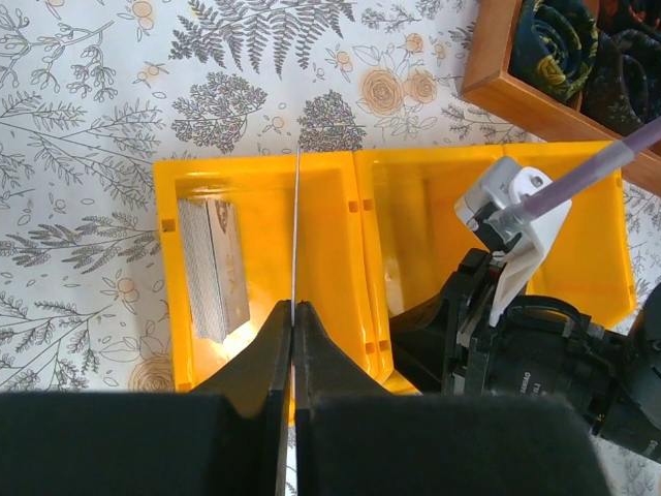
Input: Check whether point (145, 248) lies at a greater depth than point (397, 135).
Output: no
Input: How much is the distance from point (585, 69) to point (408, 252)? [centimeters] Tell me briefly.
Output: Estimated: 22.1 cm.
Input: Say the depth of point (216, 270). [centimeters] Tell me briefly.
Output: Approximately 26.9 cm.
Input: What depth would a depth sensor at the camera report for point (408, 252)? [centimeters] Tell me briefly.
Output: About 38.4 cm.
